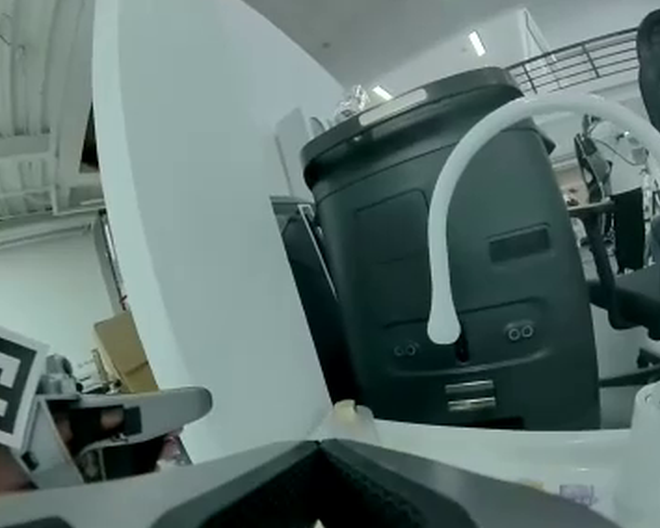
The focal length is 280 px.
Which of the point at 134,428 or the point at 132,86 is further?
the point at 132,86

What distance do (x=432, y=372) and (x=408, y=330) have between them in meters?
0.107

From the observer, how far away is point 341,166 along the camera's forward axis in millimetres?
611

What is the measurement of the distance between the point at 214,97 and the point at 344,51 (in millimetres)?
5621

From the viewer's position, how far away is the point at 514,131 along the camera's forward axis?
0.470 m

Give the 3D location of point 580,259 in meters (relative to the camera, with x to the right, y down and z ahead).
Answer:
(0.503, -0.025, 0.461)

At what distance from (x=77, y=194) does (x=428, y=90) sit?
141.69 inches

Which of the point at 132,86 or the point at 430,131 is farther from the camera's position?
the point at 430,131

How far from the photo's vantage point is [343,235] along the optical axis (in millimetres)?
633

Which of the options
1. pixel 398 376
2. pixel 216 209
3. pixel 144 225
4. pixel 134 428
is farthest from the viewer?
pixel 398 376

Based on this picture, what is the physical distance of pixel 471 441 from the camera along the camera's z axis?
0.291m

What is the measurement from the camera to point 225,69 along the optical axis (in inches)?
19.89

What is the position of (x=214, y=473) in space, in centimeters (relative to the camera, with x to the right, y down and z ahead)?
(-3.5, 6.1, 6.6)

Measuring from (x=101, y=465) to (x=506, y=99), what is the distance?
734mm

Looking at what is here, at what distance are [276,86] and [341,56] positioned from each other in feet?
12.243

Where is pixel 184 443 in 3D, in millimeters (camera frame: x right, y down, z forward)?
(-288, 346, 444)

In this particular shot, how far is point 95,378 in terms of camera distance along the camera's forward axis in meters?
1.335

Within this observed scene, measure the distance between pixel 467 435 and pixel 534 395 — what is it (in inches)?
11.25

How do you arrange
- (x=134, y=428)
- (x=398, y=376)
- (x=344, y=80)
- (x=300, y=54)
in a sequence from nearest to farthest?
(x=134, y=428), (x=398, y=376), (x=300, y=54), (x=344, y=80)

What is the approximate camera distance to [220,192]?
43.7 centimetres

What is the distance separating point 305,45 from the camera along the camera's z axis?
441.7 centimetres

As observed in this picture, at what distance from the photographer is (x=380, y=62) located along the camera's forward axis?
16.525ft

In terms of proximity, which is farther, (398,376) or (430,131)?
(398,376)
